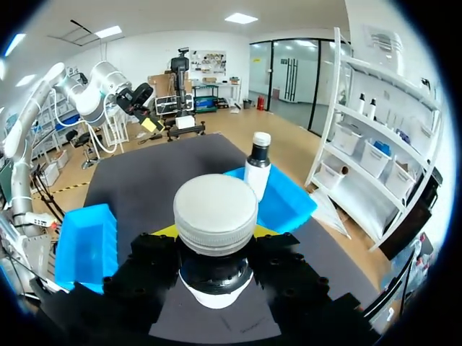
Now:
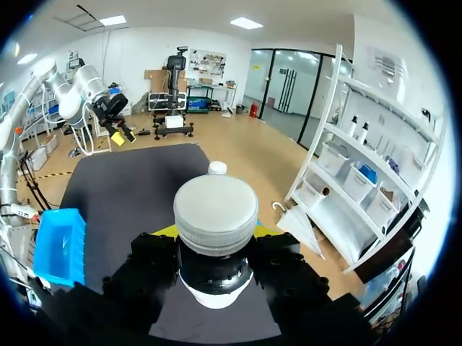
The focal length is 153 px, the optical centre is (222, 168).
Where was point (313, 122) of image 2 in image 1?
[321, 108]
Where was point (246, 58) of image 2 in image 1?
[246, 52]
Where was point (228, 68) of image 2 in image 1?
[229, 65]
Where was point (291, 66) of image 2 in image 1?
[291, 55]
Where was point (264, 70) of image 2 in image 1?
[265, 62]
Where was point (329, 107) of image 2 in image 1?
[336, 88]
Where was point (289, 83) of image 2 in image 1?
[291, 73]
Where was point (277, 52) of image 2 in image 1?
[275, 43]
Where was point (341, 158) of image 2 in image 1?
[354, 136]
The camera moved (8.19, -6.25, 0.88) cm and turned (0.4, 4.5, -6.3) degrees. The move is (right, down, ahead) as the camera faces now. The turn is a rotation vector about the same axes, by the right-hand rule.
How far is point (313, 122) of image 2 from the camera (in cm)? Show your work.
Same point in image 1: (321, 108)
Lens distortion: too large to triangulate
Depth by eye: about 283.3 cm
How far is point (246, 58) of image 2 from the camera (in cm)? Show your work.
Same point in image 1: (246, 52)
Lens distortion: too large to triangulate
Depth by eye: about 389.9 cm
